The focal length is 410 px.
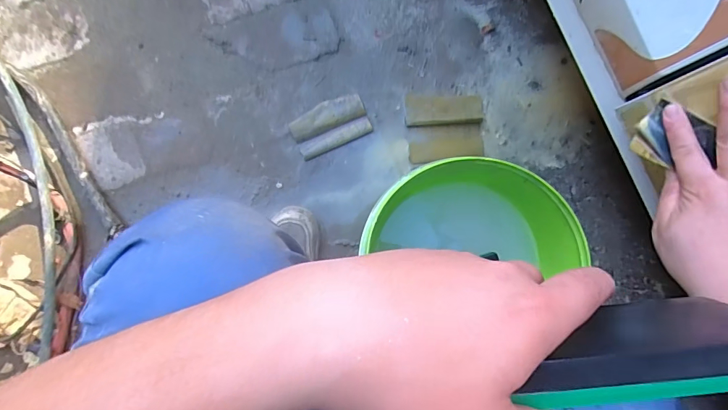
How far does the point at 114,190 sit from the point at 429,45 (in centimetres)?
61.3

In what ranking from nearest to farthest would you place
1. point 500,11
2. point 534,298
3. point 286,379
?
point 286,379
point 534,298
point 500,11

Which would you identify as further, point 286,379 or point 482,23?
point 482,23

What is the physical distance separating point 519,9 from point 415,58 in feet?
0.71

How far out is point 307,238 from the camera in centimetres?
68.6

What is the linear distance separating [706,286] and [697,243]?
0.04 meters

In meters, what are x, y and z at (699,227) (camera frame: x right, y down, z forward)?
(0.272, 0.018, 0.333)

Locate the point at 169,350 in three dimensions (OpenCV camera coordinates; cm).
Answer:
(-7.7, 5.7, 16.2)

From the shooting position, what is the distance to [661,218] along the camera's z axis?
0.37 m

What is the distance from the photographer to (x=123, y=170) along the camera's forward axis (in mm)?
710

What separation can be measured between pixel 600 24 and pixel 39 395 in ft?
1.80

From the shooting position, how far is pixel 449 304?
16.7 centimetres

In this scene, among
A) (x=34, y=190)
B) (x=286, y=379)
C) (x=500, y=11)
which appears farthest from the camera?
(x=500, y=11)

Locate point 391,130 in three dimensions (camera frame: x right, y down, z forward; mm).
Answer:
(51, -136, 747)

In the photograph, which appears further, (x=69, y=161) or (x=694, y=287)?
(x=69, y=161)

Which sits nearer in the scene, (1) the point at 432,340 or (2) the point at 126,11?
(1) the point at 432,340

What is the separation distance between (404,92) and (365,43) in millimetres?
114

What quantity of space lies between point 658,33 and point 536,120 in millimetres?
391

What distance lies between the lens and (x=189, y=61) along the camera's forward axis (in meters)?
0.72

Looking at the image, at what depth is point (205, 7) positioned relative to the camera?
72.5cm

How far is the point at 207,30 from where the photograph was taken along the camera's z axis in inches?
28.69

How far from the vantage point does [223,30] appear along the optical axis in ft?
2.40

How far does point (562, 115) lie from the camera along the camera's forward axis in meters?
0.76
